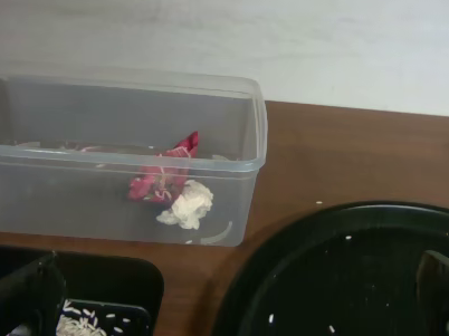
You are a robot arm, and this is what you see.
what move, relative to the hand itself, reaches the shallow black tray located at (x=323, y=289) 6.6 centimetres to the right; 16.5 centimetres down; 14.4 centimetres forward
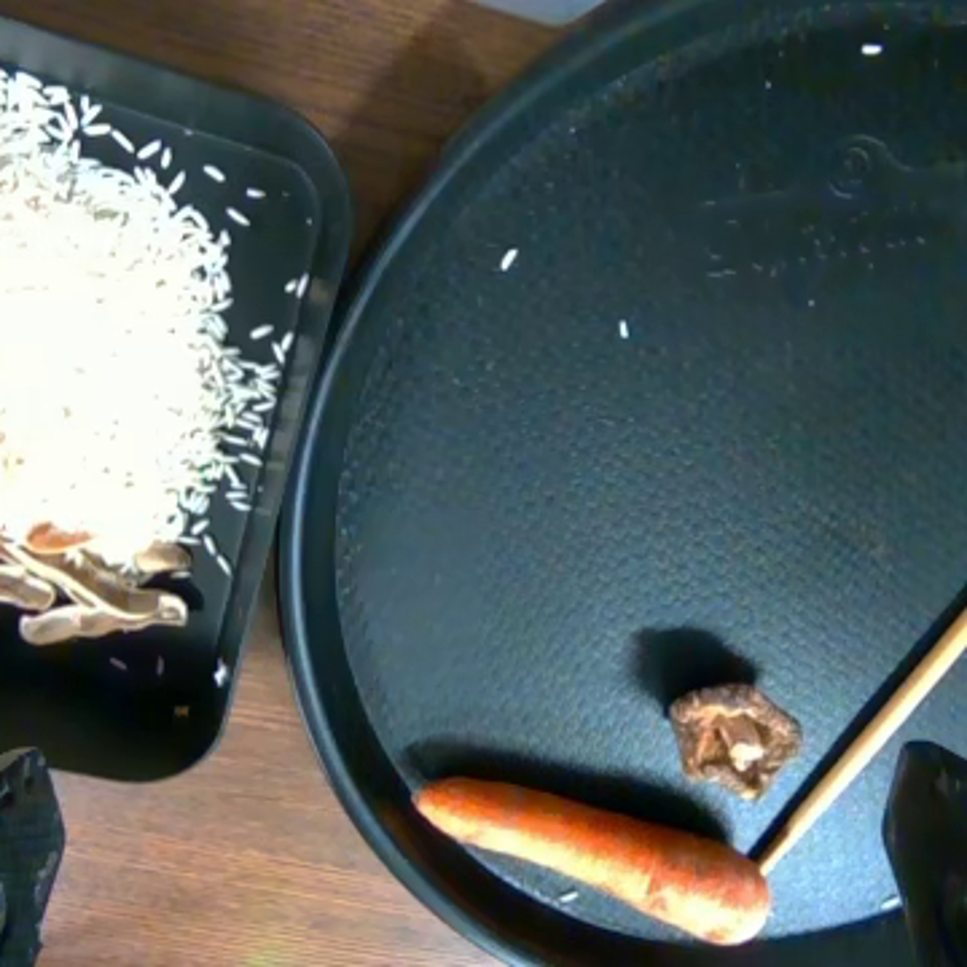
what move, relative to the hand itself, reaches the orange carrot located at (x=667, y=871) 6.4 centimetres to the right; 17.4 centimetres down; 13.6 centimetres forward
